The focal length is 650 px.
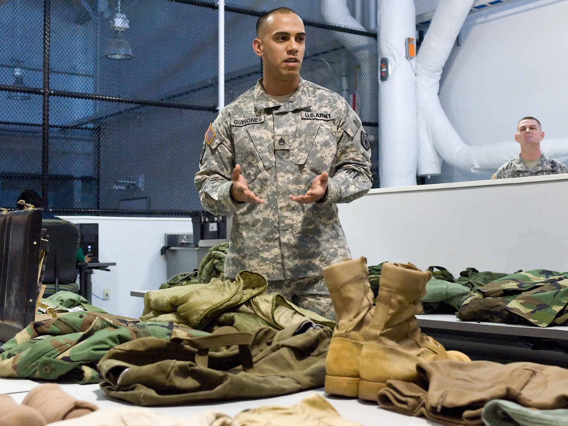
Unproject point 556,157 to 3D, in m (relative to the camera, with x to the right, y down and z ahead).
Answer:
(2.39, -0.48, 5.61)

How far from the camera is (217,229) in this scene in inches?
203

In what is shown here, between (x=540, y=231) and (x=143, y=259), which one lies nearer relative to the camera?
(x=540, y=231)

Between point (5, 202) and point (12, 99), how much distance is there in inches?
35.9

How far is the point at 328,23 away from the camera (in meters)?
6.92

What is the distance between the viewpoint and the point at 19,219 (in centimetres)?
175

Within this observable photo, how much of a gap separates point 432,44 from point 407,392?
6001mm

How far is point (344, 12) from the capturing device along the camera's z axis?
22.8ft

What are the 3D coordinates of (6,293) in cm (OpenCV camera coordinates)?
(-75, 22, 179)

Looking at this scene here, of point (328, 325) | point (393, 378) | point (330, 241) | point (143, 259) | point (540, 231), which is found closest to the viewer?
point (393, 378)

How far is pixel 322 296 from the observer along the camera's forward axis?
6.72 ft

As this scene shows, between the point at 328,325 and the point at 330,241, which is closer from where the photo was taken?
the point at 328,325

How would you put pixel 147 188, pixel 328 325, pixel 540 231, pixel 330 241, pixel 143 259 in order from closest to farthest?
pixel 328 325, pixel 330 241, pixel 540 231, pixel 143 259, pixel 147 188

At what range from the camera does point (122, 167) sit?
6.63 m

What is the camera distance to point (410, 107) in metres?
6.46

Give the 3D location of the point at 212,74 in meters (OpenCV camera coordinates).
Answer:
(-0.73, -1.42, 6.69)

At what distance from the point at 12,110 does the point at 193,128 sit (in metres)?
1.78

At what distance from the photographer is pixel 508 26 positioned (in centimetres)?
646

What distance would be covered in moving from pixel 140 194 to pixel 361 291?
18.7 ft

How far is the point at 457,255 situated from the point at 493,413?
8.89 feet

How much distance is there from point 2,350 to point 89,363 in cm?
28

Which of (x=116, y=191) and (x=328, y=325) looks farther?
(x=116, y=191)

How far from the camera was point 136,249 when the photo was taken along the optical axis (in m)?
5.52
